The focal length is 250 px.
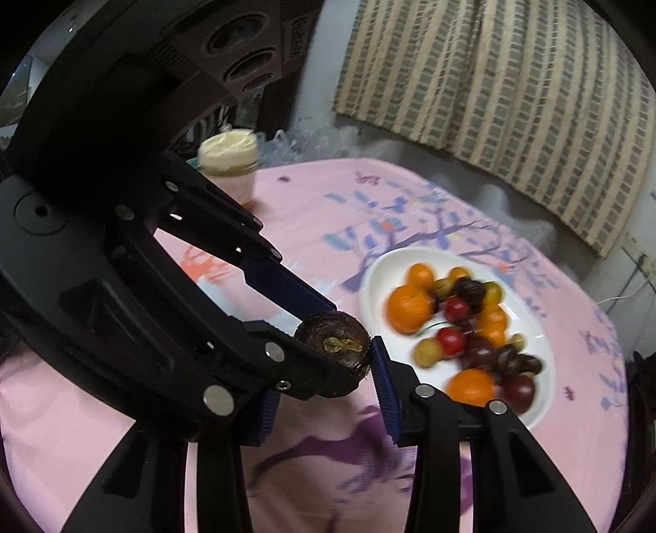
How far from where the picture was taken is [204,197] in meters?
0.110

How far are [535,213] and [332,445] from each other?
42.01 inches

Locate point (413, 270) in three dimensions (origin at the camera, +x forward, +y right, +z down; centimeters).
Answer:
(27.3, 9.5, -1.0)

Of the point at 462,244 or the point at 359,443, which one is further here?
the point at 462,244

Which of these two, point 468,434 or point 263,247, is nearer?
point 468,434

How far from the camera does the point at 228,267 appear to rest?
10.45 inches

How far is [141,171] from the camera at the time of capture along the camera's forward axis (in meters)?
0.067

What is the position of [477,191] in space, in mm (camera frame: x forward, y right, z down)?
(876, 615, -366)

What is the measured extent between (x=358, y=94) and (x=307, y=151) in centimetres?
39.8

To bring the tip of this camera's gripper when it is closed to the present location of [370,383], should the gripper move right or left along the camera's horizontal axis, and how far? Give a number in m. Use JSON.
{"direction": "right", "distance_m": 0.033}

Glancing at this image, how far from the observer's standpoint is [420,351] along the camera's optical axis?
203 mm

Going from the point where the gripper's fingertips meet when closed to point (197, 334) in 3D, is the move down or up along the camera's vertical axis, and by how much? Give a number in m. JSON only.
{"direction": "up", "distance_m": 0.023}

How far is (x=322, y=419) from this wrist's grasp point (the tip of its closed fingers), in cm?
7.9

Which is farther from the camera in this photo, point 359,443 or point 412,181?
point 412,181

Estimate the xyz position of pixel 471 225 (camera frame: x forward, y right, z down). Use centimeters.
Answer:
(47.5, 30.5, -11.6)

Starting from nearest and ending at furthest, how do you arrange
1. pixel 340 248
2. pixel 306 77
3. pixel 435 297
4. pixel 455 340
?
pixel 455 340, pixel 435 297, pixel 340 248, pixel 306 77

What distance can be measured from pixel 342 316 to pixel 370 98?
117.5cm

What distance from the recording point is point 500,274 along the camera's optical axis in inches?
14.23

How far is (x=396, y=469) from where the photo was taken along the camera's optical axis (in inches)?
5.60

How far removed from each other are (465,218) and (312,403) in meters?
0.507

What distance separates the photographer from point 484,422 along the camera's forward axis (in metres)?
0.061

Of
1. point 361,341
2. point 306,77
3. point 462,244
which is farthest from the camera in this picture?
point 306,77

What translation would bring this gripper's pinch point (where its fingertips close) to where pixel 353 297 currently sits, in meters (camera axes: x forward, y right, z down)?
(0.140, 0.025, -0.017)

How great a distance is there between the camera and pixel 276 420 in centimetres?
16.2

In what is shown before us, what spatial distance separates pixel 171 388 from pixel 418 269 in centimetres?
26.8

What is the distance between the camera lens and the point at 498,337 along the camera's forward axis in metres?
0.215

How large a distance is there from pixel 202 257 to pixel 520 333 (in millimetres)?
394
